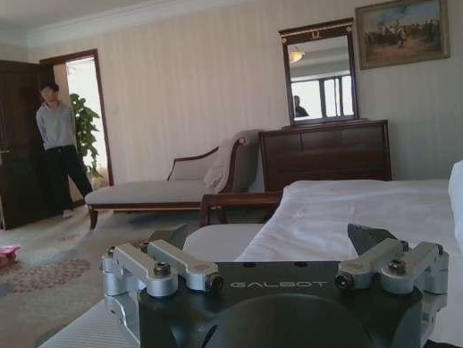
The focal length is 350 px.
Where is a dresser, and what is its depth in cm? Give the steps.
Location: (332, 150)
Edge pixels: (261, 160), (388, 148)
Apparent size = √((388 − 261)² + (160 − 148)²) = 128 px
Physical size ≈ 114.0 cm
Distance from the camera = focal length × physical size / apparent size = 350 × 114.0 / 128 = 311.7 cm
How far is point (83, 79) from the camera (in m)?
4.691
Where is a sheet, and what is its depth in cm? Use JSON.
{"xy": [306, 230], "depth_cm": 105.5}
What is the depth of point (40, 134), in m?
4.576
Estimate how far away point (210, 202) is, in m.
1.931
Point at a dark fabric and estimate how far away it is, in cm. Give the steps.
Location: (63, 161)
Edge pixels: (49, 180), (86, 177)
Apparent size = √((86 − 49)² + (180 − 177)²) = 37 px
Physical size ≈ 45.3 cm
Distance from the camera = focal length × physical size / apparent size = 350 × 45.3 / 37 = 428.5 cm
